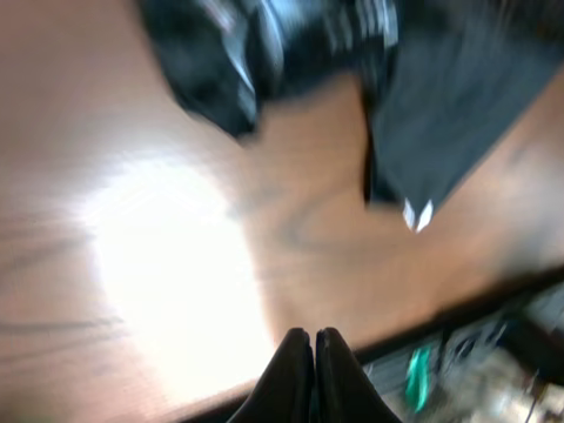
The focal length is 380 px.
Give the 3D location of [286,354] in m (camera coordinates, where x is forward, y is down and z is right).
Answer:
(0.076, 0.028, 0.001)

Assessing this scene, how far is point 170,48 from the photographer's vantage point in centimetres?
21.5

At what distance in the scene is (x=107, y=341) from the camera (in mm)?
285

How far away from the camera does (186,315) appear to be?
0.980 feet

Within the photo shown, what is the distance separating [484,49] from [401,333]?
0.293 metres

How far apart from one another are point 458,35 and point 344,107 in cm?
10.5

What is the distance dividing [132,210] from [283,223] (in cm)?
10.7

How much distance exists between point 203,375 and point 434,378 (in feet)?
0.893

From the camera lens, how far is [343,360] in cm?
7.2

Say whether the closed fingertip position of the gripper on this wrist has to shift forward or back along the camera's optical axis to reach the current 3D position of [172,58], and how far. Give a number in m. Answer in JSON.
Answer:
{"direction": "forward", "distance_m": 0.122}

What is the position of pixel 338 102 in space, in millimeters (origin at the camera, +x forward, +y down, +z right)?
(269, -77, 41)

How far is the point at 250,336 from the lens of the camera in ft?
1.090

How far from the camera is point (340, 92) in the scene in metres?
0.266

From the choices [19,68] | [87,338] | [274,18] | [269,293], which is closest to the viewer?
[19,68]

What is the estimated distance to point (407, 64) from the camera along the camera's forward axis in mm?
267

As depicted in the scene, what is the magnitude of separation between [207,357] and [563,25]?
0.420 m

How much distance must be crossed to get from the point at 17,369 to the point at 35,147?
0.512 ft

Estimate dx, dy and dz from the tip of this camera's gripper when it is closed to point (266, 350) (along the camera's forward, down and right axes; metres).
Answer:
(0.251, 0.092, -0.021)

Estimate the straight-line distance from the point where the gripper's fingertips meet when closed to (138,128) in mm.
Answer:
183

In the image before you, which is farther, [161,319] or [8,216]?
[161,319]

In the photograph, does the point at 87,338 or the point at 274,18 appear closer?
the point at 274,18

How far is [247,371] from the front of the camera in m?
0.349

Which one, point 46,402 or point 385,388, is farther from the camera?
point 385,388

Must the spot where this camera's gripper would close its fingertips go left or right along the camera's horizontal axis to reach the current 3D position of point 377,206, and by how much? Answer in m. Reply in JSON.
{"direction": "right", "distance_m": 0.075}

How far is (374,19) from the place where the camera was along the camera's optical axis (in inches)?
9.71

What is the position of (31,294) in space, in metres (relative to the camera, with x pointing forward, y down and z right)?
(0.250, 0.052, -0.156)

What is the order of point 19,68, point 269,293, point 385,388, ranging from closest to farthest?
point 19,68 → point 269,293 → point 385,388
